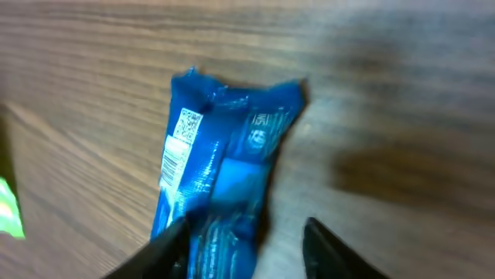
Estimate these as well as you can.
If the end effector wanted to touch the Oreo packet at pixel (229,121), how should it shift along each of its own axes? Answer: 0.6 centimetres to the left, 3.5 centimetres up, 2.3 centimetres forward
